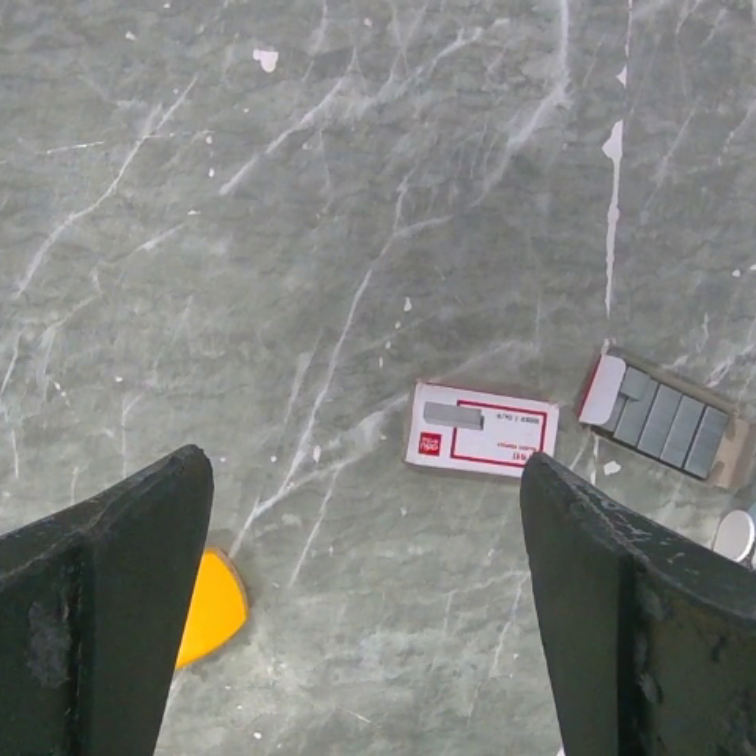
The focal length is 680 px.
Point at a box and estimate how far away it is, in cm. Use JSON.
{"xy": [479, 432], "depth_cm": 31.3}
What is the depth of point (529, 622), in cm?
32.8
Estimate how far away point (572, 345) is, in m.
0.338
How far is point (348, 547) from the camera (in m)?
0.319
